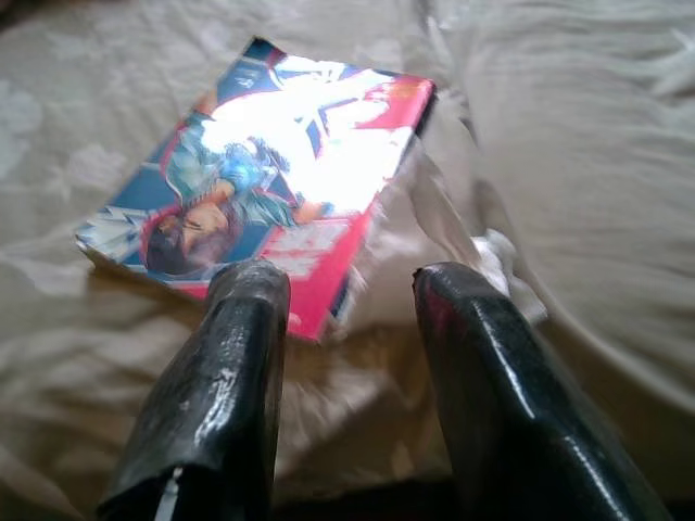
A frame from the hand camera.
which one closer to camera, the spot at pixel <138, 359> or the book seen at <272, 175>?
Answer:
spot at pixel <138, 359>
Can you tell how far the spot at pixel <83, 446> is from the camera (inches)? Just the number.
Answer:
8
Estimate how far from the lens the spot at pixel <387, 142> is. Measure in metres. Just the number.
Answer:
0.24
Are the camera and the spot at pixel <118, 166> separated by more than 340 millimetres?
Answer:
No
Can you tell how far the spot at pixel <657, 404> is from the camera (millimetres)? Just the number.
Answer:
196
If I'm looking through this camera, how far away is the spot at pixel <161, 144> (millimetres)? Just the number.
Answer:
234
